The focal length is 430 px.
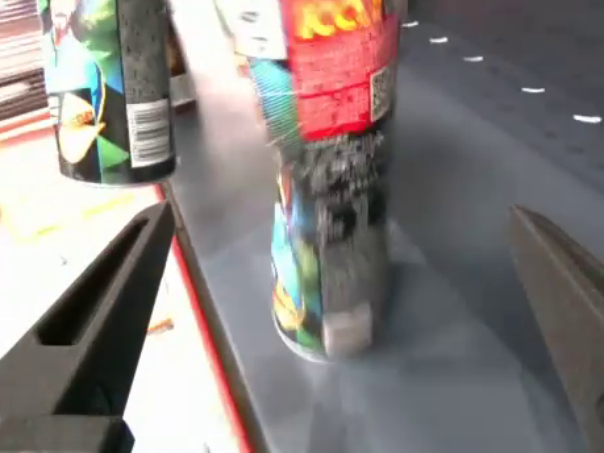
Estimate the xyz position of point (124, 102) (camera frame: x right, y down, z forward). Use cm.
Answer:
(-9.3, -6.5, 22.7)

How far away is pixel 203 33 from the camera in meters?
0.607

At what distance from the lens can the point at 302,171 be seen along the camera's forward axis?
0.548ft

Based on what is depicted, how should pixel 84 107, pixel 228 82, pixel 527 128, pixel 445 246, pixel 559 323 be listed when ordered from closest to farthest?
pixel 559 323
pixel 84 107
pixel 445 246
pixel 527 128
pixel 228 82

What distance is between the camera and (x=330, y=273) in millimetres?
198

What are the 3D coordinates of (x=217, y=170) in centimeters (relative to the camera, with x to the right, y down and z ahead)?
(-7.4, -4.9, 37.9)

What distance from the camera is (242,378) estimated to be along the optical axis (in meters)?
0.246

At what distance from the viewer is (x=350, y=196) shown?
174 millimetres

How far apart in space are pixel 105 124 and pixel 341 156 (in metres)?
0.139

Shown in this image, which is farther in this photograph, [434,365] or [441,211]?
[441,211]

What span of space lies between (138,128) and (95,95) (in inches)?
1.02

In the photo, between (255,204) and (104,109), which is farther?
(255,204)

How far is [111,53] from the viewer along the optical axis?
21.4cm

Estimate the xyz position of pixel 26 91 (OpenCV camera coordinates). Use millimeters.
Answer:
(-426, -209, 674)

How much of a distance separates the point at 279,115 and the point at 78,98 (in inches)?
5.14

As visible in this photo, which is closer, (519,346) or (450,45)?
(519,346)

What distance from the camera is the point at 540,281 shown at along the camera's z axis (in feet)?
0.347

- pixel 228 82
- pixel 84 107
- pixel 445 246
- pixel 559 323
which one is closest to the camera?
pixel 559 323

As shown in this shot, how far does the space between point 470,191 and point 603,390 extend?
0.285m

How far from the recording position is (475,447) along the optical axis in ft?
0.686

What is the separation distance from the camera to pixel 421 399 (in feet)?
0.749

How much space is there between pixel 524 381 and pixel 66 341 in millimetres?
230

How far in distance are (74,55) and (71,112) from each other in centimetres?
2.9
